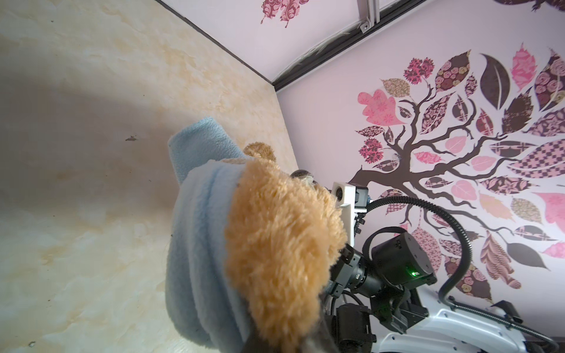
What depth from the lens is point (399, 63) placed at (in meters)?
0.689

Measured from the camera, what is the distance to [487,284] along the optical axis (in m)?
0.591

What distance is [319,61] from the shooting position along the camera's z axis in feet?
2.622

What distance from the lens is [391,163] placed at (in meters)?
0.702

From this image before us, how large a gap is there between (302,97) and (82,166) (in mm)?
751

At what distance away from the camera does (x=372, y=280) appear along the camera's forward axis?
0.311 m

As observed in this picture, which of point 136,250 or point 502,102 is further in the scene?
point 502,102

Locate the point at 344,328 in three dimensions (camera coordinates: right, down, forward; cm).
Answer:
(12.8, 32.7, 42.9)

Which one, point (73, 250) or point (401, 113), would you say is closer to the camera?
point (73, 250)

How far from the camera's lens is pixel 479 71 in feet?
1.954

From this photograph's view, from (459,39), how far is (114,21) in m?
0.884

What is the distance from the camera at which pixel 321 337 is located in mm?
61

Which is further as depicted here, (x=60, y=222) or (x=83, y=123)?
(x=83, y=123)

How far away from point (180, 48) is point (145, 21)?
0.067 m

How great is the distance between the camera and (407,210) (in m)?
0.682

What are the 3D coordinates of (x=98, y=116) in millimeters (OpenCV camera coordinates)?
(-237, -61, 249)

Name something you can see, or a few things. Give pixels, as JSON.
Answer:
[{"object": "blue hood", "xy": [199, 244]}]

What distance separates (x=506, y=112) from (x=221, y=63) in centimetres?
82.3
